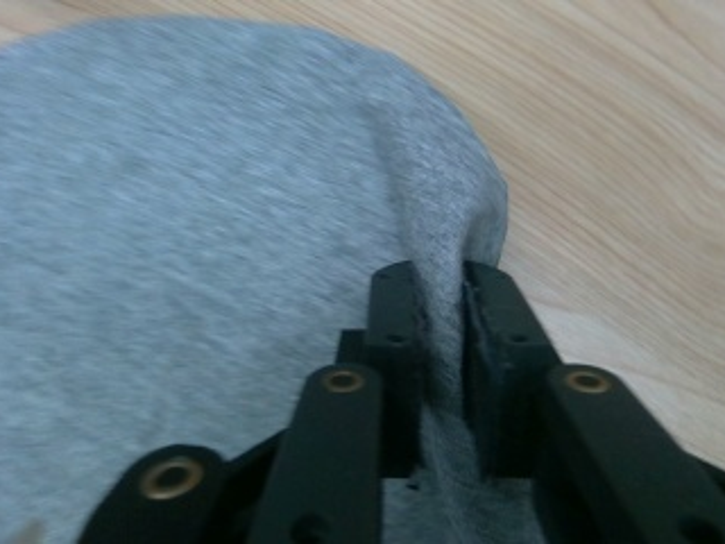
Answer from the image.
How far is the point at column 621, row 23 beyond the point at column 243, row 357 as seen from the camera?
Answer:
3.6 cm.
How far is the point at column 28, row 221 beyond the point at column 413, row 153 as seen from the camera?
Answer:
2.7 cm.
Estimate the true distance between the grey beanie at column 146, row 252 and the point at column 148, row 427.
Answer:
3.4 cm.
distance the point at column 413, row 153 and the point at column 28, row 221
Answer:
9.6 cm.
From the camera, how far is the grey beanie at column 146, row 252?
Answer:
10.2 cm.
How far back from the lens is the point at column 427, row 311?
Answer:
9.0 cm.
